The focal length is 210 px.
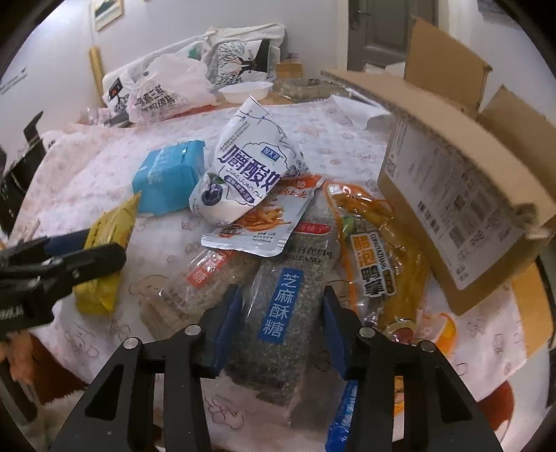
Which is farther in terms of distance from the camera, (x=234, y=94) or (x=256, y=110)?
(x=234, y=94)

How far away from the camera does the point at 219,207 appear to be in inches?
5.78

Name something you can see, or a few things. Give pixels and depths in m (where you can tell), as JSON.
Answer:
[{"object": "sesame brittle pack", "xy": [283, 308], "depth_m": 0.107}, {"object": "red label", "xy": [198, 282], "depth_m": 0.132}, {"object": "cartoon-print tablecloth", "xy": [104, 334], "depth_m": 0.112}, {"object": "orange duck-feet pouch", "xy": [377, 254], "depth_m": 0.135}, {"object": "cardboard box", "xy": [462, 216]}]

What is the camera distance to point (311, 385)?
0.10 meters

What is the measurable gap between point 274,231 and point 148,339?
118mm

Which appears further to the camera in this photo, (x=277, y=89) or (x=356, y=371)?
(x=277, y=89)

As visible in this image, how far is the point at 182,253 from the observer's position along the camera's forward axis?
16.3 centimetres

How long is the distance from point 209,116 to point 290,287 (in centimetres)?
42.1

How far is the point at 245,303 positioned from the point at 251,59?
1587 mm

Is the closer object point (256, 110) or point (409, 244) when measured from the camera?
point (409, 244)

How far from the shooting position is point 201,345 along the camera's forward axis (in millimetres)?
72

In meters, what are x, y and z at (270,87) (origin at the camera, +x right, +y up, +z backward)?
(-0.016, 0.372, -0.437)

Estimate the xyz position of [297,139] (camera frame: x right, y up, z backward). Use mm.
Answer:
(30, 140, -284)

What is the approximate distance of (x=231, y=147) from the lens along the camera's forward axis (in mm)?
159

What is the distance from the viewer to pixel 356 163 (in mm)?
240

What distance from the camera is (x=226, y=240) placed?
5.89 inches

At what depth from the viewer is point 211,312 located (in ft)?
0.30

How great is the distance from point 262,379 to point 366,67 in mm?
485
